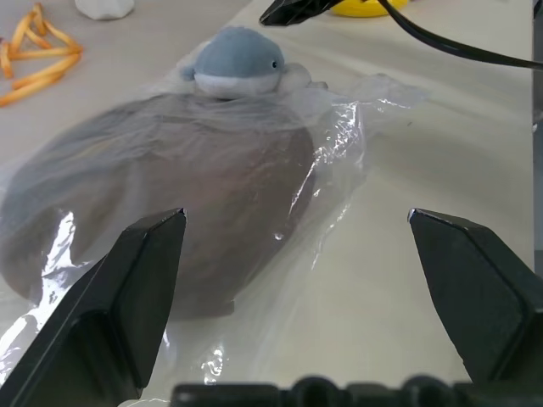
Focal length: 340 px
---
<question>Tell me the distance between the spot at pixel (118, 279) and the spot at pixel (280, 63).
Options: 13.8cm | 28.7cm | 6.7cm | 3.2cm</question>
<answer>28.7cm</answer>
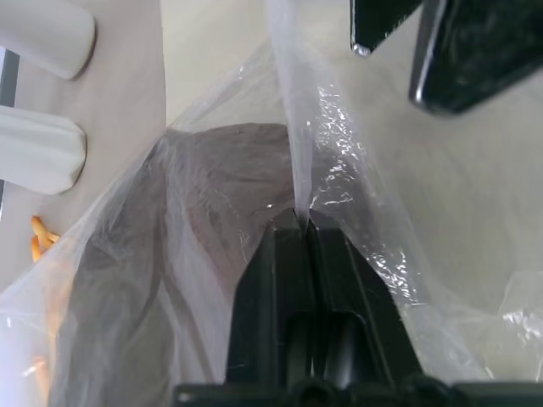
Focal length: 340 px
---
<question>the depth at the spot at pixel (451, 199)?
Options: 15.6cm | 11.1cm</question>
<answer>11.1cm</answer>
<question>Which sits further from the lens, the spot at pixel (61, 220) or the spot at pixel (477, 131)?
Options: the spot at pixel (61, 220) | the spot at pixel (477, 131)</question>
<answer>the spot at pixel (61, 220)</answer>
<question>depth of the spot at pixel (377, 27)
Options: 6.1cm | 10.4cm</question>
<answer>10.4cm</answer>
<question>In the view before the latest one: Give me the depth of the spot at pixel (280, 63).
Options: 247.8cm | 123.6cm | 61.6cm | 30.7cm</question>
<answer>30.7cm</answer>
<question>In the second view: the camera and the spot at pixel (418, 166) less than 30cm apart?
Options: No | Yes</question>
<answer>Yes</answer>
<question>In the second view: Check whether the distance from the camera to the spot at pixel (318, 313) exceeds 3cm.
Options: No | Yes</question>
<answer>Yes</answer>
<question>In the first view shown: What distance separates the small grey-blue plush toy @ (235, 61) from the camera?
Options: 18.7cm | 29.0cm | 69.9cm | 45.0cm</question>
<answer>29.0cm</answer>
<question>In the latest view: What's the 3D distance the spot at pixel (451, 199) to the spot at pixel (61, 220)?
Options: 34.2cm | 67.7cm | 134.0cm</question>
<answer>34.2cm</answer>
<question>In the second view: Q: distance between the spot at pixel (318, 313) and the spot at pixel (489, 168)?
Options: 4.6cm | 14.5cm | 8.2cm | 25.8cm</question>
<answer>8.2cm</answer>
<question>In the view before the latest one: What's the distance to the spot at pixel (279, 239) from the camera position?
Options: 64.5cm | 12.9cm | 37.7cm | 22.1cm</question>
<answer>22.1cm</answer>
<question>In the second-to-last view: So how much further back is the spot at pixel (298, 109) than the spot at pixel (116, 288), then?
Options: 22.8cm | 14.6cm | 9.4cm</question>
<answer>22.8cm</answer>
